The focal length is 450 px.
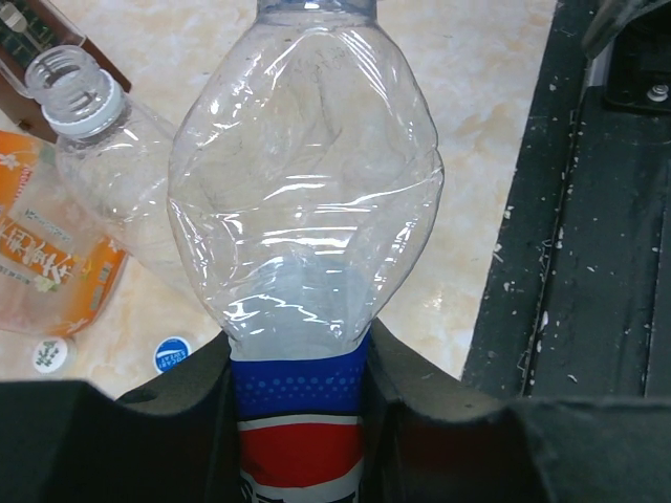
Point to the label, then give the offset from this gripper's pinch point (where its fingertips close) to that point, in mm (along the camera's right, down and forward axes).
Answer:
(300, 388), offset (3, 7, -61)

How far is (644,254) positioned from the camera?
1.045ft

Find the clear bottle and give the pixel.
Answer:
(116, 189)

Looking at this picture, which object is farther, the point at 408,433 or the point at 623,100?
the point at 623,100

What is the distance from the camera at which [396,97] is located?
97 mm

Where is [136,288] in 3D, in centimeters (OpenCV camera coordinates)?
(-16.0, 3.0, 35.4)

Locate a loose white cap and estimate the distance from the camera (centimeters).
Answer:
(49,354), 32.8 centimeters

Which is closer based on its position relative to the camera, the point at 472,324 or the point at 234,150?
the point at 234,150

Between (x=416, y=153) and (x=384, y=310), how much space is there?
0.775 ft

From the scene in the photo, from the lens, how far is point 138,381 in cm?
32.2

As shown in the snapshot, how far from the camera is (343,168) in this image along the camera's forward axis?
0.09 m

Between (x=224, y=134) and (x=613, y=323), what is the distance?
0.30 meters

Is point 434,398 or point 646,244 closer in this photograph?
point 434,398

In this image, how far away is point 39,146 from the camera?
271mm

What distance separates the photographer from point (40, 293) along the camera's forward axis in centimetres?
29.1

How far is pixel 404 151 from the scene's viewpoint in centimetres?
9.7

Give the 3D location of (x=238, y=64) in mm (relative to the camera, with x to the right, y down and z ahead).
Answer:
(-20, -38, 92)

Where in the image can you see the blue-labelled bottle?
(305, 210)

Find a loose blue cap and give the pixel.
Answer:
(171, 354)

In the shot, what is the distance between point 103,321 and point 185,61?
27.8cm

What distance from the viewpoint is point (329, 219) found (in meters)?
0.09

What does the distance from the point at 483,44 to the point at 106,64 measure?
354 millimetres
